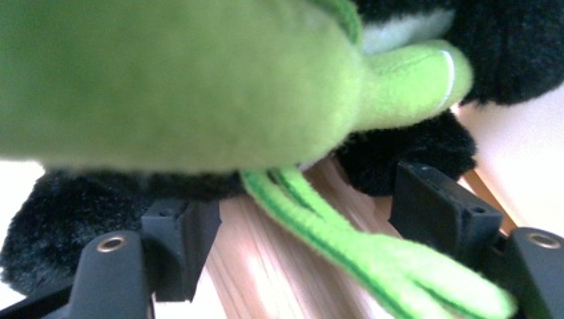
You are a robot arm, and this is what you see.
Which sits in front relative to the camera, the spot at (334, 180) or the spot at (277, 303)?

spot at (277, 303)

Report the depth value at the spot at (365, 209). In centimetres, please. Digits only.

10.7

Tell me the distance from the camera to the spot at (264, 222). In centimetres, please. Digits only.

11.8

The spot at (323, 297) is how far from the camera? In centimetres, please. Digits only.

10.5

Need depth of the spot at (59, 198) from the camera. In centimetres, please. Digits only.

8.6

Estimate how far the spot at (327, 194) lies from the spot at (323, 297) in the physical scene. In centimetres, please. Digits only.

4.3

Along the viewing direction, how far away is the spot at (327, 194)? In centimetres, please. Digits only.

13.0

